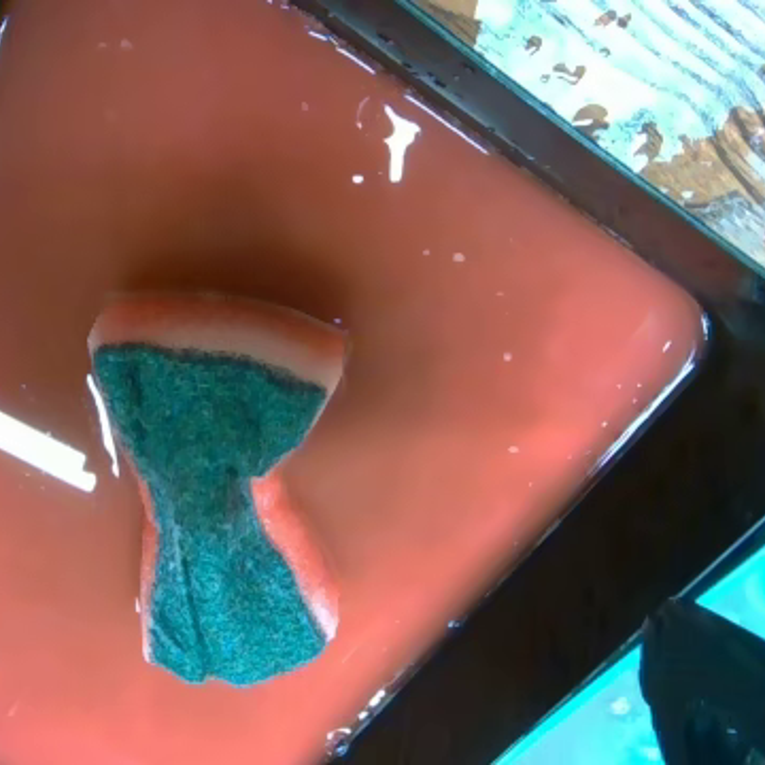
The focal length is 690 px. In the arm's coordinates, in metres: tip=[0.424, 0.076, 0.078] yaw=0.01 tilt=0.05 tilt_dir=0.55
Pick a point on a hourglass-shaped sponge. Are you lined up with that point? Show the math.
Hourglass-shaped sponge: pixel (213, 511)
Where the gripper would land: (296, 437)
Gap right in the picture ~ -0.018 m
Gap up in the picture ~ -0.019 m
Picture right, in the arm's axes = (cos(yaw), sin(yaw)) = (cos(0.01), sin(0.01)) = (1.000, 0.010)
Picture up, in the arm's axes = (-sin(yaw), cos(yaw)) = (-0.010, 1.000)
Move = gap right * picture right + gap up * picture up = -0.018 * (1.000, 0.010) + (-0.019) * (-0.010, 1.000) = (-0.018, -0.019) m
Goal = tip + move = (0.424, 0.076) + (-0.018, -0.019) = (0.406, 0.057) m
Distance to move = sqrt((-0.018)**2 + (-0.019)**2) = 0.026 m
Lined up (within 0.02 m)? 0.026 >= 0.02, so no
